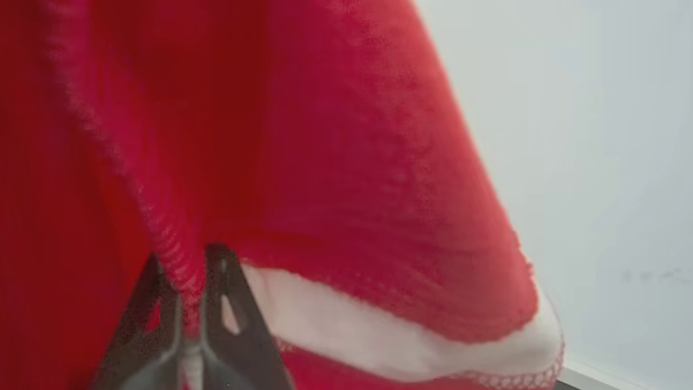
How far is point [564, 115] from where the picture was taken? Roughly is fine. -> 0.58 metres.
Depth estimate for point [520, 104], please. Roughly is fine. -> 0.59 metres.
Point [648, 259] closer than 1.5 metres to the lens? -> Yes.
Next, the distance between point [632, 98] and point [520, 104]. Roughly is fine. -> 0.09 metres.
Estimate, in the real 3D scene, the distance from point [623, 51] to point [648, 259]. Roughly is fine. -> 0.19 metres.
What is the direct line distance between point [692, 0] and point [654, 65]? Roughly is fine. -> 0.05 metres.
What's the camera's distance to point [632, 98]? Roughly is fine. -> 0.55 metres.
What's the z-distance of point [692, 0] from the camera? Roughly is fine. -> 0.50 metres.
